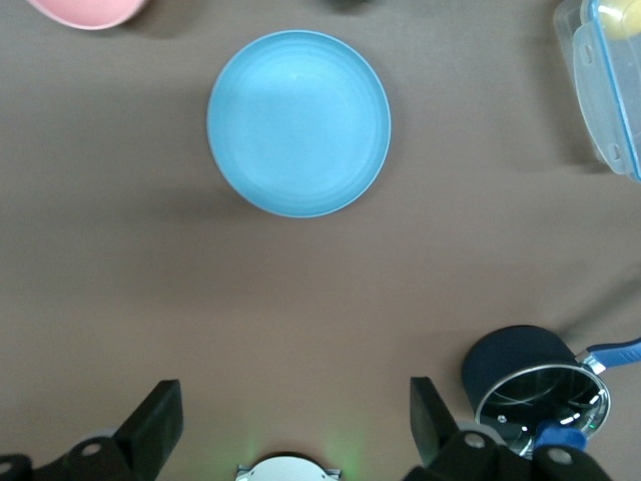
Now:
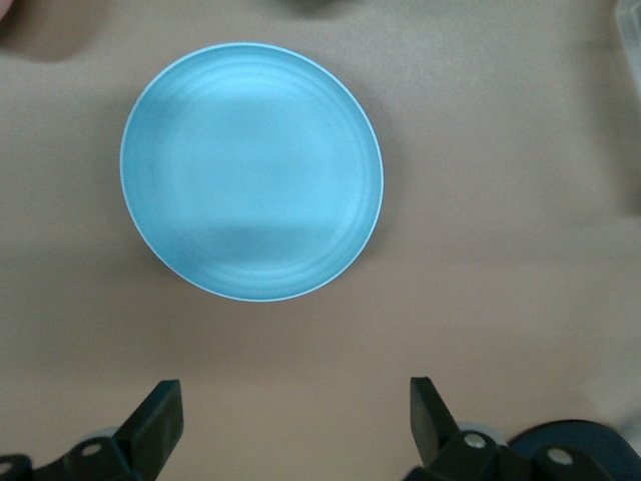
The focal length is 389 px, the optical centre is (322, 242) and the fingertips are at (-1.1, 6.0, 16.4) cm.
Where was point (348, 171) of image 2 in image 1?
[366, 124]
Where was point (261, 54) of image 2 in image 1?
[310, 38]
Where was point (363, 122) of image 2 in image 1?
[378, 88]
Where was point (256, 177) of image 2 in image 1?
[301, 128]
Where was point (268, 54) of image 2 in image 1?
[315, 38]
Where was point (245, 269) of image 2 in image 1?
[289, 194]
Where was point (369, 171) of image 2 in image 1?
[380, 124]
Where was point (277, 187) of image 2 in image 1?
[315, 135]
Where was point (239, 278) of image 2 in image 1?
[284, 200]
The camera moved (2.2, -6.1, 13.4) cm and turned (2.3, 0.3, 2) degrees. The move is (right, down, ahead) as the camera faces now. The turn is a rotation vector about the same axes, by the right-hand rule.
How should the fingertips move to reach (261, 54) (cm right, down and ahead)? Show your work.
Match in image 1: (310, 38)
Lens distortion: small
Without the rotation = (310, 38) rotated by (-2.3, -0.3, -2) degrees = (302, 58)
Parallax in x = 302 - 261 = 41 px
Pixels from centre = 302 - 322 = -20 px
Depth = (focal length * move right - pixels from centre * move ahead) / parallax = (389 * 2.2 - (-20) * 13.4) / 41 = (855.8 - (-268)) / 41 = 1123.8 / 41 = 27.4 cm
Right of the camera = (x - centre x) * depth / focal length = (261 - 322) * 27.4 / 389 = -4.3 cm
Down from the camera = (y - centre y) * depth / focal length = (54 - 242) * 27.4 / 389 = -13.2 cm
Offset = (right, down, depth) - fingertips = (-4.3, -13.2, 27.4) - (-1.1, 6.0, 16.4) = (-3.2, -19.2, 11.0) cm
If I closed now, would that point be between the fingertips? no
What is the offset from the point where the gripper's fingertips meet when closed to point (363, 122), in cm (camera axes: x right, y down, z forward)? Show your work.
Match in image 1: (378, 88)
Lens distortion: small, but the shift is too small to rely on once the turn is undone
Estimated depth ~ 28.8 cm
Right of the camera = (x - centre x) * depth / focal length = (363 - 322) * 28.8 / 389 = 3.0 cm
Down from the camera = (y - centre y) * depth / focal length = (122 - 242) * 28.8 / 389 = -8.9 cm
Offset = (right, down, depth) - fingertips = (3.0, -8.9, 28.8) - (-1.1, 6.0, 16.4) = (4.1, -14.9, 12.4) cm
If I closed now, would that point be between the fingertips? no
